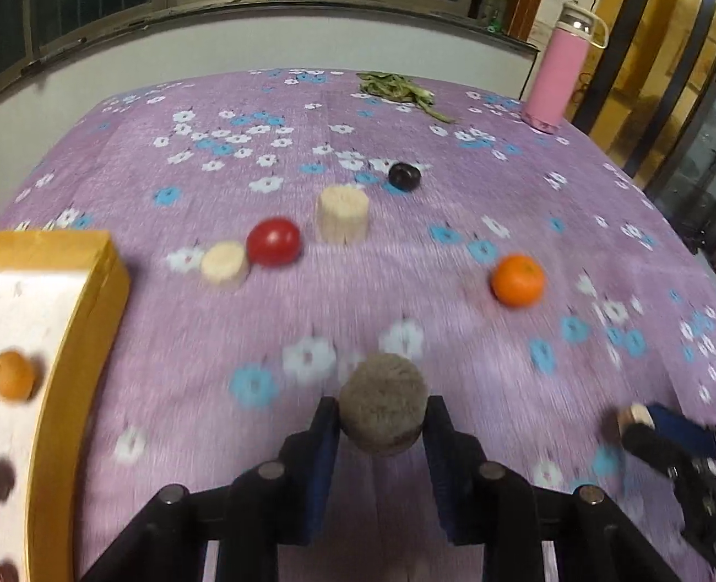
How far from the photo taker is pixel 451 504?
0.061 m

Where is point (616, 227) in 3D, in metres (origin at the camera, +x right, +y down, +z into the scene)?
(0.296, -0.080, 0.303)

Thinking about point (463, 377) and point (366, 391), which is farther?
point (463, 377)

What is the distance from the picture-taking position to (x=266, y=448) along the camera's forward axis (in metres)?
0.134

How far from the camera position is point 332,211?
7.68 inches

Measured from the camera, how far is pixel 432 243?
0.228m

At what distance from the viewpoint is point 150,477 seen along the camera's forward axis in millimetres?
116

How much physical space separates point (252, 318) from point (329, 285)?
0.048m

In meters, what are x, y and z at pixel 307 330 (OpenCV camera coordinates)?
(-0.027, 0.020, 0.175)

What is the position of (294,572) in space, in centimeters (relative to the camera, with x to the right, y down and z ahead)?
(-2.8, 11.3, 10.0)

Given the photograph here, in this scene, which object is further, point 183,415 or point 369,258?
point 369,258

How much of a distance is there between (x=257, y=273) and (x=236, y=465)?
0.110 m

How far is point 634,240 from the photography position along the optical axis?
0.968 ft

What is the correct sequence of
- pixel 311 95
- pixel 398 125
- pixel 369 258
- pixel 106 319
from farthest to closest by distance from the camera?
1. pixel 311 95
2. pixel 398 125
3. pixel 369 258
4. pixel 106 319

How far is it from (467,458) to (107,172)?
369 mm

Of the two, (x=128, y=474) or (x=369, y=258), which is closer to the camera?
(x=128, y=474)

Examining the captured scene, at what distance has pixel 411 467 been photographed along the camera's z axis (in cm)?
13.5

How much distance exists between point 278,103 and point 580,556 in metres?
0.458

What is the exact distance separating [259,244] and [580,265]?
250 mm

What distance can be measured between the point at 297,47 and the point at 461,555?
1.266 metres

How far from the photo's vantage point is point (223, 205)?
235mm

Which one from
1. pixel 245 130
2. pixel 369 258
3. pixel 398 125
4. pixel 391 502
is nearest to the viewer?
pixel 391 502

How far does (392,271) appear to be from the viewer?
0.679ft
